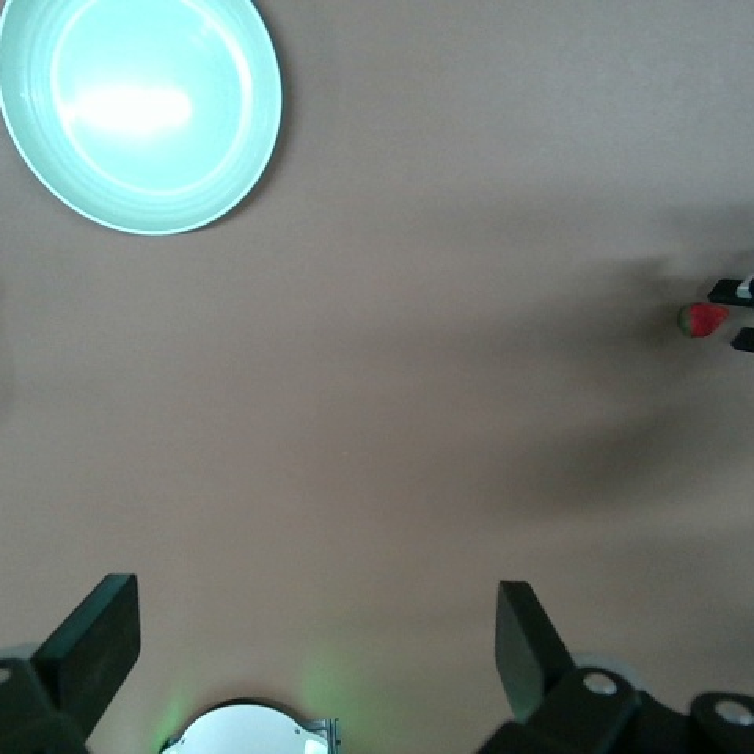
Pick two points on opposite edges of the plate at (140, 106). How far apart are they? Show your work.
Physical size ≈ 19.5 cm
Opposite edges: (3, 117), (280, 117)
Size in the image = 280 − 3 = 277 px
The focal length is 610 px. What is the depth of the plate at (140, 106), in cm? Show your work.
Distance = focal length × physical size / size in the image = 610 × 19.5 / 277 = 42.9 cm
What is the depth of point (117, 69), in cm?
44.0
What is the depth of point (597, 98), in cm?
47.8
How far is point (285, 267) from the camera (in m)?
0.505
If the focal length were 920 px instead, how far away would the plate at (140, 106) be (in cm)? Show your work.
Distance = focal length × physical size / size in the image = 920 × 19.5 / 277 = 64.8 cm
